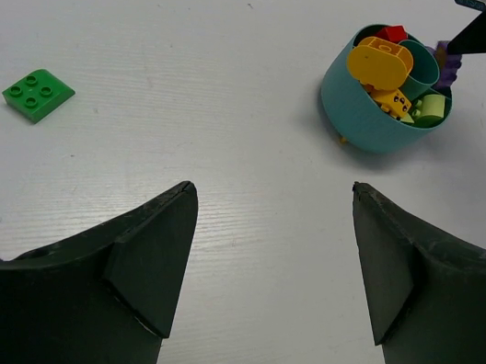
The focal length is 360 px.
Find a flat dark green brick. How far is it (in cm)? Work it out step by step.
Pixel: (39, 95)
Opposite edges: (16, 110), (57, 78)
Size in the image = √((57 - 16)² + (110 - 78)²) = 52 px
Real size ≈ 4.4 cm
Distance from the camera = focal length × real size / size in the image = 360 × 4.4 / 52 = 30.5 cm
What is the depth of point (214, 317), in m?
0.33
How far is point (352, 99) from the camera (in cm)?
40.6
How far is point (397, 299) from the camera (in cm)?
8.7
